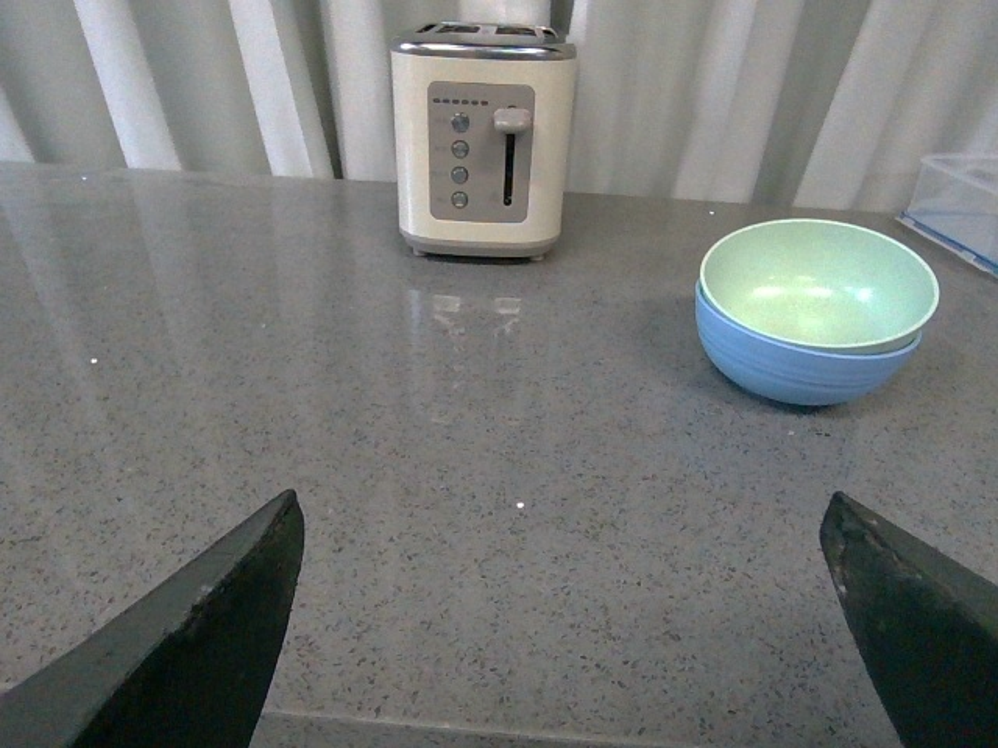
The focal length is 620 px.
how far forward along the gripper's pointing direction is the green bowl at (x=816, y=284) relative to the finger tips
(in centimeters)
roughly 33.1 cm
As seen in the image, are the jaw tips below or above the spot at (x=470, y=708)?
above
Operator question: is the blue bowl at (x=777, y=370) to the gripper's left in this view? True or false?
false
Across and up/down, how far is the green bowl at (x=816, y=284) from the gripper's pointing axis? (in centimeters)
21.4 cm right, 8.7 cm down
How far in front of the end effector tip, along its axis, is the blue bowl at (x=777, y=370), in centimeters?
roughly 23.1 cm
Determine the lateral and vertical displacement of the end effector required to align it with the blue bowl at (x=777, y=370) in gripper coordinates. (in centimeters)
15.0 cm right, 10.0 cm down
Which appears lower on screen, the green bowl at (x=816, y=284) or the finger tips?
the finger tips
